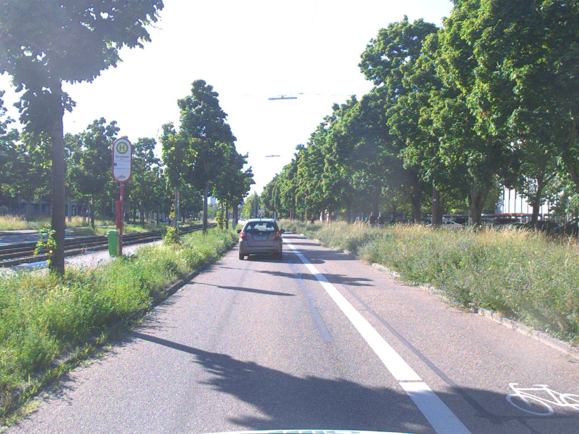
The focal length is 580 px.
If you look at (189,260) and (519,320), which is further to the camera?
(189,260)

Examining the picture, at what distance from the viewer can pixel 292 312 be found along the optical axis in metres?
9.61

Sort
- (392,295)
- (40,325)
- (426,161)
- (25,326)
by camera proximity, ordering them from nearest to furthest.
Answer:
(25,326), (40,325), (392,295), (426,161)

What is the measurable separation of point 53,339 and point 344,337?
3569 mm

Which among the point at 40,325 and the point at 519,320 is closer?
the point at 40,325

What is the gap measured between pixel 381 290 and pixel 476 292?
3.40 meters

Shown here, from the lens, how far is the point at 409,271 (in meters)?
13.9

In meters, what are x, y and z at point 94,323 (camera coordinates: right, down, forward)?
(-2.50, 1.29, 7.46)

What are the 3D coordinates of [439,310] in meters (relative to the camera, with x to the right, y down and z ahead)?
(2.53, 1.51, 9.88)

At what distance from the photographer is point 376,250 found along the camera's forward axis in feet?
62.9

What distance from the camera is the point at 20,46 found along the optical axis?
26.4 ft

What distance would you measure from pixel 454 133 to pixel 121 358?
2626 centimetres

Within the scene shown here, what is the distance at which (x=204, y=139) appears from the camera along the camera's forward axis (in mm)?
30125

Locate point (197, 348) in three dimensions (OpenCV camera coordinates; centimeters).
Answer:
(-111, 151, 701)

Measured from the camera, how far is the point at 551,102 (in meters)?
21.2

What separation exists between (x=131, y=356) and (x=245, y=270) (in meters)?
11.0

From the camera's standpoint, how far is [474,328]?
8.33 metres

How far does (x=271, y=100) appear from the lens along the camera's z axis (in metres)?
32.6

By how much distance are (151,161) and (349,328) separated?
65933mm

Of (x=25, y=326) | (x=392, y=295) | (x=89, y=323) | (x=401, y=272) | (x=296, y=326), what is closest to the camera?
(x=25, y=326)

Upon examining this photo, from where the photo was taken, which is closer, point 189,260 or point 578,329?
point 578,329

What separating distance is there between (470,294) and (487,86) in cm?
1006

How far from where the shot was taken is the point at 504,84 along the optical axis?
17.9 metres
